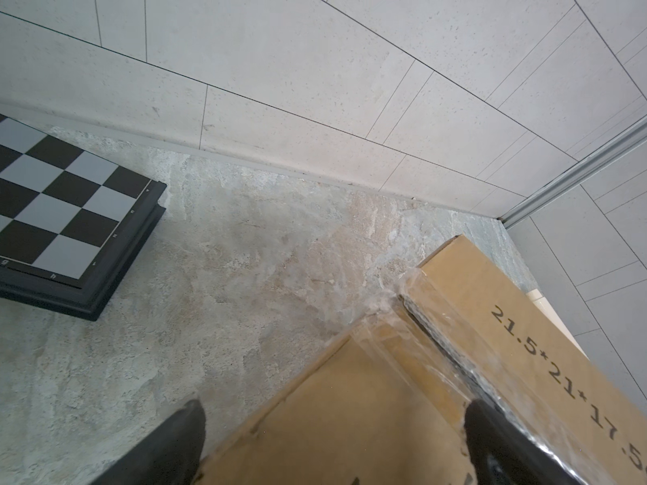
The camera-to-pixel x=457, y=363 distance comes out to 0.125 meters.
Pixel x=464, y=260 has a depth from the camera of 0.178 meters.
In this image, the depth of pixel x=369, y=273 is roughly 0.397 meters.
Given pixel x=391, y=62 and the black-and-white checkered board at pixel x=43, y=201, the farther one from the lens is pixel x=391, y=62.
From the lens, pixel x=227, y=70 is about 0.332 meters away.
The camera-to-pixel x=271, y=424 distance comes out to 0.085 meters.
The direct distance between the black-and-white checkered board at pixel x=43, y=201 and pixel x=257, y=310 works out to 0.192 meters.
